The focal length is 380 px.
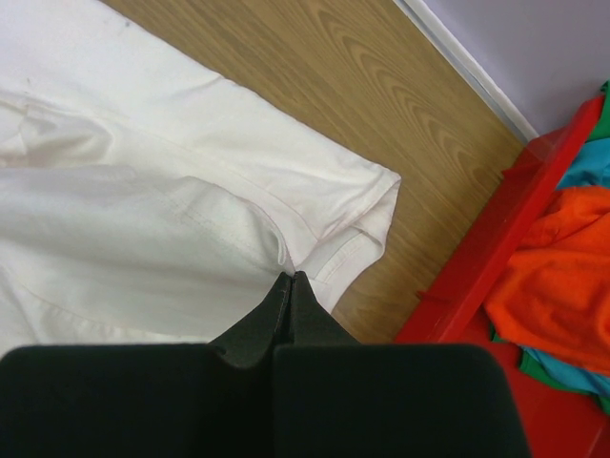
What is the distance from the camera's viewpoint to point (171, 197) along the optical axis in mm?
165

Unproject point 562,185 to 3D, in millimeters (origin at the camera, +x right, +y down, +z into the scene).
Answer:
(210, -37, 305)

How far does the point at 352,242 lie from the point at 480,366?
0.29 meters

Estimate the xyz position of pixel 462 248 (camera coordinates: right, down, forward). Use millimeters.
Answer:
(140, 16, 338)

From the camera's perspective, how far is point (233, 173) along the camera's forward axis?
11.37 inches

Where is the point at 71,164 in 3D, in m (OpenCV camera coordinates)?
(-0.163, -0.046, 0.256)

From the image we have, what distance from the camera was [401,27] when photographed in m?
0.34

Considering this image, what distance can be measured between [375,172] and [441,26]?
0.17 m

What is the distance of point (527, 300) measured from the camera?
0.30 metres

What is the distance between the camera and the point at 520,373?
363mm

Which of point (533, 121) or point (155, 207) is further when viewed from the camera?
point (533, 121)

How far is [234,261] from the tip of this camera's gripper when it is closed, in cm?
2.5

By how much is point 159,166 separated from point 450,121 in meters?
0.26

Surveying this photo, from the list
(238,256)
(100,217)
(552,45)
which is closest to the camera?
(238,256)

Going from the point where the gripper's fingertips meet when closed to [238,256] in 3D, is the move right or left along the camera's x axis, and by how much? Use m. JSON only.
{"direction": "left", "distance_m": 0.022}

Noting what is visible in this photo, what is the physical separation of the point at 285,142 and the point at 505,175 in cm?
21.6

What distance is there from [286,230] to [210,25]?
0.17 metres

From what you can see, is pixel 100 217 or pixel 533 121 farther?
pixel 533 121

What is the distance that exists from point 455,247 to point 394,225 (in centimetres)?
6.7

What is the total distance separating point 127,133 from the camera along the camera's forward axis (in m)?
0.27

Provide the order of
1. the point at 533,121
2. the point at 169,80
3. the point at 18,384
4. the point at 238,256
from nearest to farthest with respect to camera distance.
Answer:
the point at 18,384 → the point at 238,256 → the point at 169,80 → the point at 533,121

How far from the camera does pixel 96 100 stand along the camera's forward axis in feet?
0.88

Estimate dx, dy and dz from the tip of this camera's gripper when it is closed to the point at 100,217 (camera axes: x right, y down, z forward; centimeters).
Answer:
(-9.4, -2.6, 3.1)

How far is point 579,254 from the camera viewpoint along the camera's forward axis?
269 mm

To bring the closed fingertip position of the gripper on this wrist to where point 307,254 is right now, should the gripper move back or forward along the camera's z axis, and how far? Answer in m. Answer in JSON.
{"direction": "forward", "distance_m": 0.148}

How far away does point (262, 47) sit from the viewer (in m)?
0.31

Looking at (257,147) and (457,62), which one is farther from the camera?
(457,62)
